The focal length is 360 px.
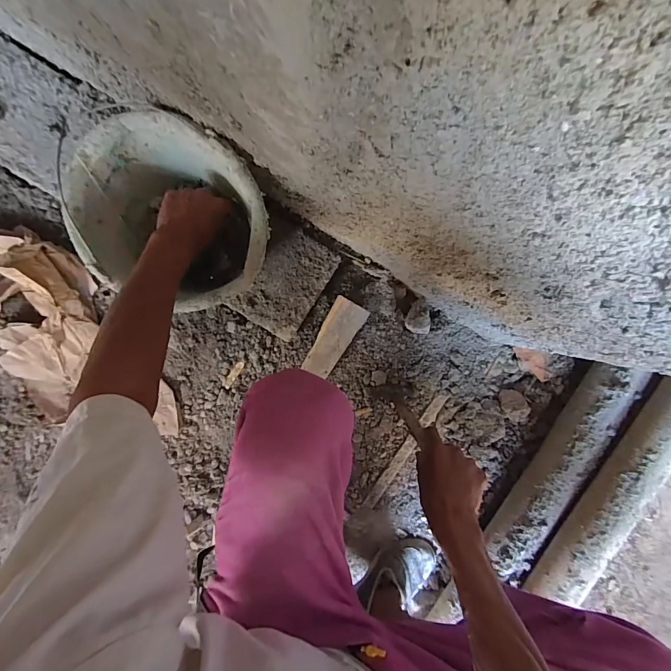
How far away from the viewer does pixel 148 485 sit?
267 mm

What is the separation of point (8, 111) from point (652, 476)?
122.1cm

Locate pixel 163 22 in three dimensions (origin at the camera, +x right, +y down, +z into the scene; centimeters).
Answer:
(-11.2, -20.5, 23.8)

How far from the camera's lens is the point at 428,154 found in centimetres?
25.0

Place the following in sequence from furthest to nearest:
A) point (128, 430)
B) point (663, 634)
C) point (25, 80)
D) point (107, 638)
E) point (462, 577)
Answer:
1. point (663, 634)
2. point (25, 80)
3. point (462, 577)
4. point (128, 430)
5. point (107, 638)

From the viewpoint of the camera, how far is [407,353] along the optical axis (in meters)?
0.70

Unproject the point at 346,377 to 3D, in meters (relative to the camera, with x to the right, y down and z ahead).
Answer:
(0.021, 0.081, 0.701)

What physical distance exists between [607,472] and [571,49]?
0.72m

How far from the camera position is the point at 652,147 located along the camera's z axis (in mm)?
154

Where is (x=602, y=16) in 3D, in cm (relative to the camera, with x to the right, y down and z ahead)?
(8.9, -10.6, 12.1)

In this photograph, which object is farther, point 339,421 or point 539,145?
point 339,421

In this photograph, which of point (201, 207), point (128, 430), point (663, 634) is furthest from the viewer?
point (663, 634)

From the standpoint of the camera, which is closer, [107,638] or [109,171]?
[107,638]

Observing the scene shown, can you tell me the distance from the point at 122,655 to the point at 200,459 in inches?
22.35

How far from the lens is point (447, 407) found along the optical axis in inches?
28.90

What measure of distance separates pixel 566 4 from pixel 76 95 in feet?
2.50

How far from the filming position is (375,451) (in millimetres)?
728

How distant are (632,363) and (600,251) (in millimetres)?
234

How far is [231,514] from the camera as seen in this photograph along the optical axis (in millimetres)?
393

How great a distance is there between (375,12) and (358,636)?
1.862 feet

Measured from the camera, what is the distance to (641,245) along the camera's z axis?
0.22 m

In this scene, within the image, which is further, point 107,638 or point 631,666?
point 631,666

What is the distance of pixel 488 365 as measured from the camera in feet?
2.41
